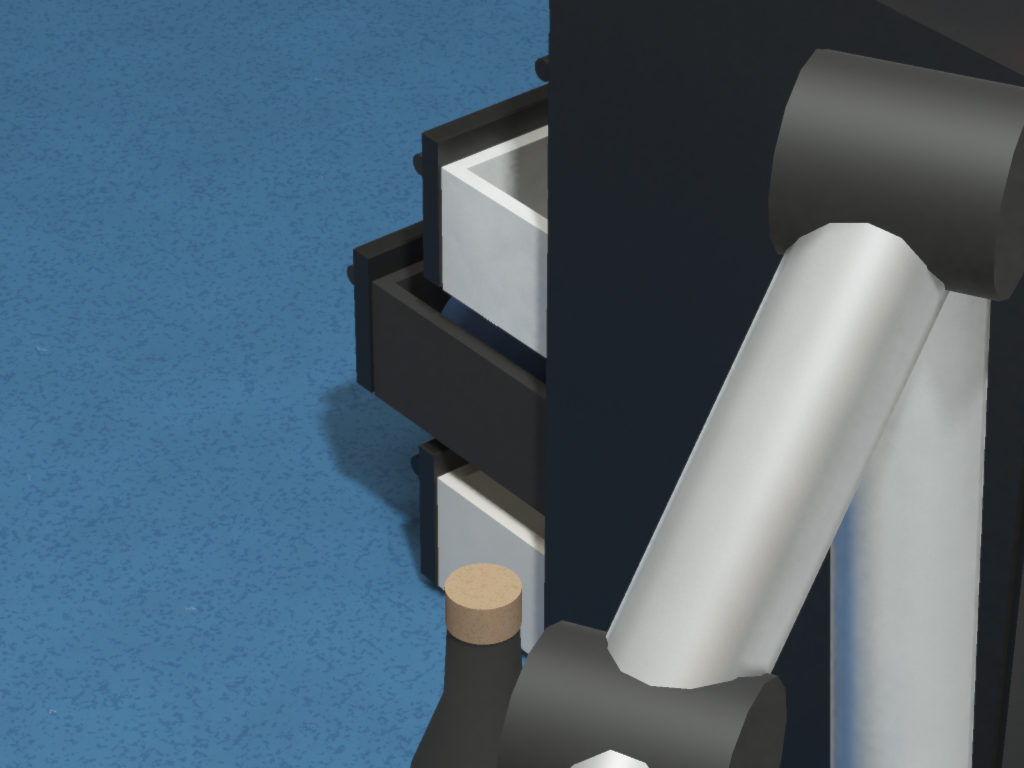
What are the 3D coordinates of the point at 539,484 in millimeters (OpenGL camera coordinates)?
(13, -47, -1593)

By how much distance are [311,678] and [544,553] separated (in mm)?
133

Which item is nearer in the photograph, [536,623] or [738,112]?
[738,112]

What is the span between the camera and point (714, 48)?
1.35m

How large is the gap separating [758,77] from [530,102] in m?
0.26

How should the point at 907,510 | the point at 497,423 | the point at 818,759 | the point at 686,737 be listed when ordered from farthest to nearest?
1. the point at 497,423
2. the point at 818,759
3. the point at 907,510
4. the point at 686,737

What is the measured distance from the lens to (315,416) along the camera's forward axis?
6.028ft

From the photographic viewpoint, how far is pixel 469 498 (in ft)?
5.41

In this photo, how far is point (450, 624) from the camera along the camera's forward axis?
1327 mm

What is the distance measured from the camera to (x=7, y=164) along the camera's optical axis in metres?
2.06

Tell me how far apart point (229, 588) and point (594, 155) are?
37.5 cm

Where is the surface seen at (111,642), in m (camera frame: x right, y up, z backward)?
(-0.196, -0.126, -1.672)

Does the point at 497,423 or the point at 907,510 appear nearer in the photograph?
the point at 907,510

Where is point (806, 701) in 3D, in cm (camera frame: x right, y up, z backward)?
(12.6, -13.6, -146.3)

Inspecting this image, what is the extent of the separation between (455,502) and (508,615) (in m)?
0.34

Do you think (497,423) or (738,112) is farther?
(497,423)

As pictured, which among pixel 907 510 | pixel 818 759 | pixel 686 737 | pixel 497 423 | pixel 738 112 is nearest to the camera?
pixel 686 737

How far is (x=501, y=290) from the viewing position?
156.0 centimetres

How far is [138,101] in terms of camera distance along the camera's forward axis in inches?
83.84

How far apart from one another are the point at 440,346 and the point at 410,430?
0.21m

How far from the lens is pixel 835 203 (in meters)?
0.91

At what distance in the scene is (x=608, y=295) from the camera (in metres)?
1.47

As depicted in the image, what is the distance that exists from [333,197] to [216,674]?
45.7 centimetres
